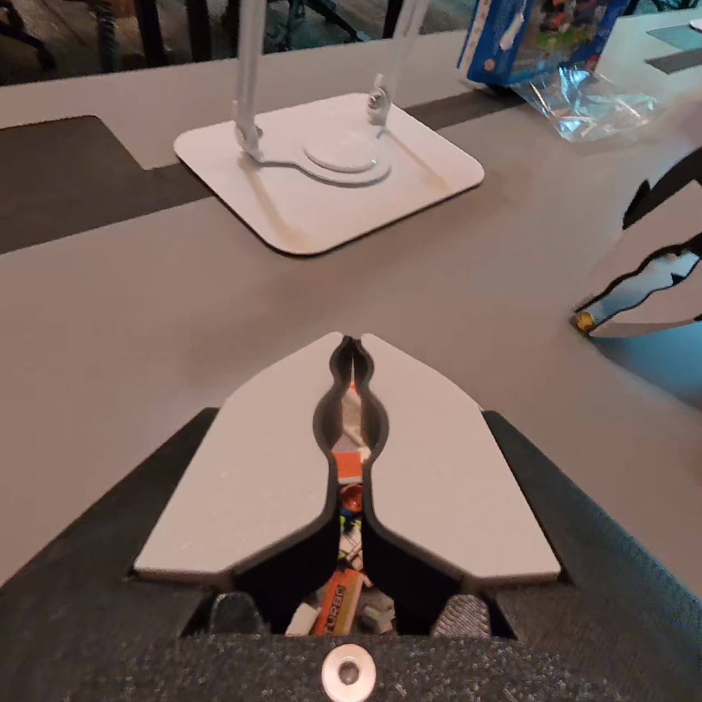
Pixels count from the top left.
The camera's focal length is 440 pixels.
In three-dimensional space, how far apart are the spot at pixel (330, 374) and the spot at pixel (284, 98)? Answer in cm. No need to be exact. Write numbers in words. forty-one centimetres
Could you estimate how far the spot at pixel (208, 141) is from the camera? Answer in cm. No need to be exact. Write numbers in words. thirty-six centimetres
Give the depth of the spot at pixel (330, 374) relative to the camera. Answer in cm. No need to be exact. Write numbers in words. ten centimetres
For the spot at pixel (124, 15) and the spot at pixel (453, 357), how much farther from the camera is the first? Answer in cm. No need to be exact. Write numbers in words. one hundred ninety-two centimetres
